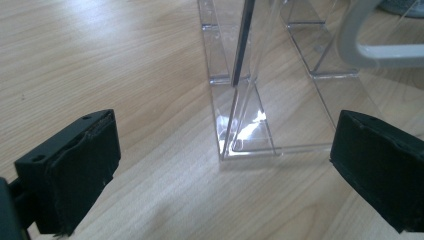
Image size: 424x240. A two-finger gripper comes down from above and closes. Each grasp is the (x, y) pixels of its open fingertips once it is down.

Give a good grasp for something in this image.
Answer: [[227, 48], [247, 92]]

